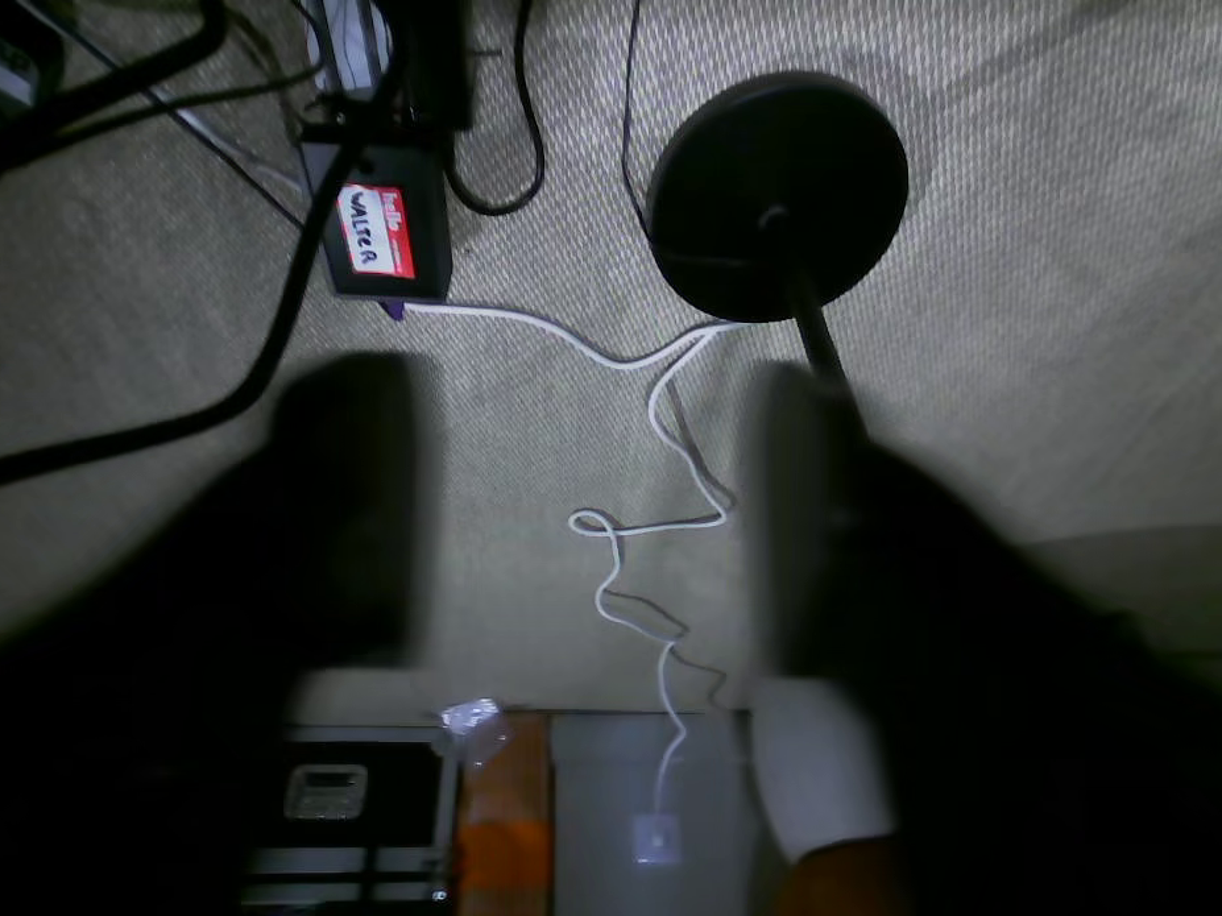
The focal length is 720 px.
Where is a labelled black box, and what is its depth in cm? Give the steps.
Pixel: (381, 229)
Endpoints: (387, 141), (387, 299)
Size in the image = 299 - 141 = 158 px
Actual size ≈ 12.7 cm
Depth = focal length * actual size / size in the image = 720 * 12.7 / 158 = 57.9 cm
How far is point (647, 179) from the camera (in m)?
0.65
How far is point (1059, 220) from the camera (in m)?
0.68
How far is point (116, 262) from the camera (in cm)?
69.8
